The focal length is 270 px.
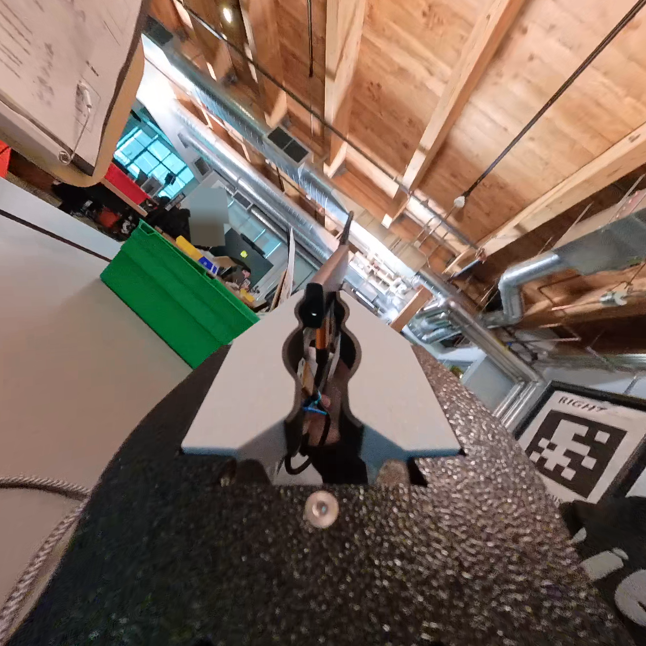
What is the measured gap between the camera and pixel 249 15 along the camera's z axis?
9.667ft

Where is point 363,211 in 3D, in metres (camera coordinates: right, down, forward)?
(0.570, -1.606, 3.940)

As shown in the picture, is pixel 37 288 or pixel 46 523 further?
pixel 37 288

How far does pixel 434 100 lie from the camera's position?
2.666m

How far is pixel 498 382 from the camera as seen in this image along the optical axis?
157.23 inches

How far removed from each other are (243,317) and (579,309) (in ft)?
11.242

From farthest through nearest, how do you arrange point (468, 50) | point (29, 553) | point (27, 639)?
point (468, 50) > point (29, 553) > point (27, 639)

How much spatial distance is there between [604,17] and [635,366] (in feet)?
9.390

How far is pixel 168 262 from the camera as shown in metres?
0.379

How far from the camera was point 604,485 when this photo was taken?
0.484 m

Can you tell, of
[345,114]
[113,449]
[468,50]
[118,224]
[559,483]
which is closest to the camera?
[113,449]

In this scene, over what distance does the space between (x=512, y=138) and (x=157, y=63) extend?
582.0 cm

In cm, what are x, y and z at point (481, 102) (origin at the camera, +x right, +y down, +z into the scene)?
(138.3, -193.1, 238.3)

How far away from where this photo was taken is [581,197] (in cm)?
207.4

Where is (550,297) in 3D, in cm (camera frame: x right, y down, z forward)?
(270.7, -30.3, 325.1)

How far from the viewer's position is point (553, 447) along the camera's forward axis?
0.593 meters

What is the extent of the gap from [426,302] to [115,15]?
4.468 m

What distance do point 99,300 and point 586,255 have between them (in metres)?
2.711

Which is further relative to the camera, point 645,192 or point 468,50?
point 468,50

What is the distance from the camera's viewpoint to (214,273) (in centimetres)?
375.3

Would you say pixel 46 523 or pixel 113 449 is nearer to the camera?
pixel 46 523

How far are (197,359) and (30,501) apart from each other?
25.6 cm

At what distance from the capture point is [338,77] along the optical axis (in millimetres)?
2855
